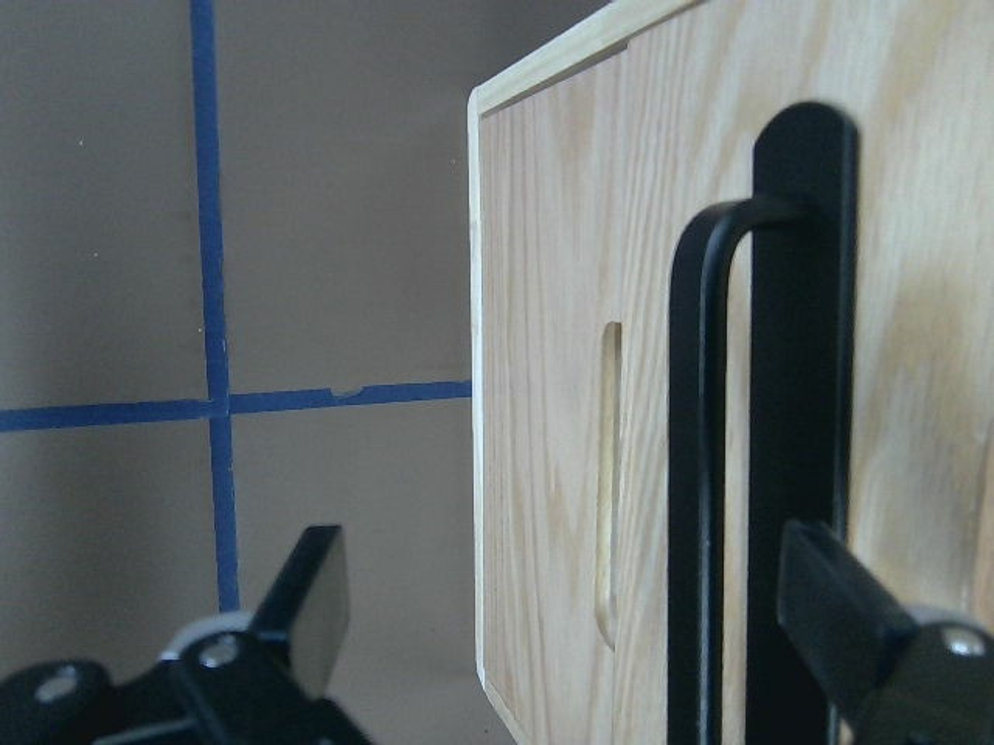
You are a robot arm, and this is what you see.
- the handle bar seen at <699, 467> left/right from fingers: right 2.8 centimetres
